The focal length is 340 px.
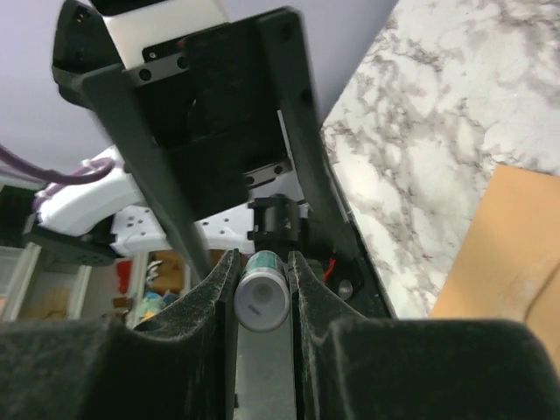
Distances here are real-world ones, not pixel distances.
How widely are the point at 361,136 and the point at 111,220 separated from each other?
0.396 metres

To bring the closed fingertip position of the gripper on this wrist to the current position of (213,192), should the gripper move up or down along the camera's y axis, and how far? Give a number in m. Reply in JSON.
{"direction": "up", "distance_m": 0.031}

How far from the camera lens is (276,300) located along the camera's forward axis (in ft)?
0.370

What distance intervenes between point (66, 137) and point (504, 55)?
72.8 cm

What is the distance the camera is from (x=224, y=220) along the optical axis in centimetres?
48.2

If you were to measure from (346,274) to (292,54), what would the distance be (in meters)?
0.395

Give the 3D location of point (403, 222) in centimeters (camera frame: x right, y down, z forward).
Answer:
(15.5, 1.3, 43.9)

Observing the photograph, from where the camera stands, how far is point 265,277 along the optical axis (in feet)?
0.370

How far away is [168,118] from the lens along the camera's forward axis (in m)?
0.178

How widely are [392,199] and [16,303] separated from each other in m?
2.202

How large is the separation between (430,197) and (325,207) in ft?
0.945

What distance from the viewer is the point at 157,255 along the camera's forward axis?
2.319 metres

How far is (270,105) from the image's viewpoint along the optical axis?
0.191 metres

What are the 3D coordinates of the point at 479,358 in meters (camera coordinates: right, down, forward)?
(0.018, 0.013, 0.031)

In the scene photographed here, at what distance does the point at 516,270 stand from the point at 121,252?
46.3 cm

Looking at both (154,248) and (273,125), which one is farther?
(154,248)

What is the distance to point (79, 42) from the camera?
206mm

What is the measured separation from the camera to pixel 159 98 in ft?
0.563

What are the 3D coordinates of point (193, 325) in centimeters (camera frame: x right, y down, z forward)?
(-1.8, 2.3, 7.0)

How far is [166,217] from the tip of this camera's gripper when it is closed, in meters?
0.053

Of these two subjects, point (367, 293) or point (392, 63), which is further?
point (392, 63)

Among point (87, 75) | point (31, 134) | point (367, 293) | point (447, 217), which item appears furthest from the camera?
point (31, 134)

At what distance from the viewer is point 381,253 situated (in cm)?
46.5

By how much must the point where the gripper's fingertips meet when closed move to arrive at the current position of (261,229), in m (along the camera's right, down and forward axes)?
(-0.024, 0.004, 0.322)

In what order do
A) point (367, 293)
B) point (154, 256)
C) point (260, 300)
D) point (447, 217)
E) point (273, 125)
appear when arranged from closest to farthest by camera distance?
point (260, 300), point (273, 125), point (447, 217), point (367, 293), point (154, 256)

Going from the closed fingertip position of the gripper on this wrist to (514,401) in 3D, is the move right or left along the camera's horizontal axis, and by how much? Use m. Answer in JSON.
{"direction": "right", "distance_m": 0.026}

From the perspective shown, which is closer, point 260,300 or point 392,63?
point 260,300
